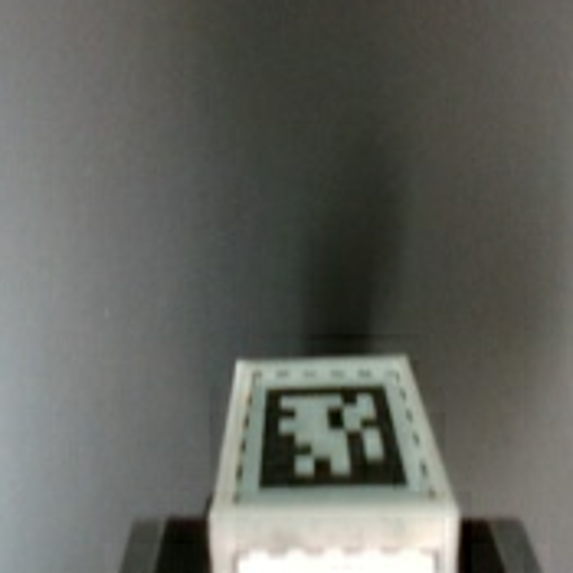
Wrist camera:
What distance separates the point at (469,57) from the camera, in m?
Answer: About 0.095 m
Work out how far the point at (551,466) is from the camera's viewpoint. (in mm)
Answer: About 108 mm
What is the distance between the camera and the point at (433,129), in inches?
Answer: About 3.8 in
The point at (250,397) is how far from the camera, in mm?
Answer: About 81 mm
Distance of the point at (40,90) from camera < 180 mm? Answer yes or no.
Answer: Yes
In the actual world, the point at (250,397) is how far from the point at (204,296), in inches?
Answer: About 1.1 in
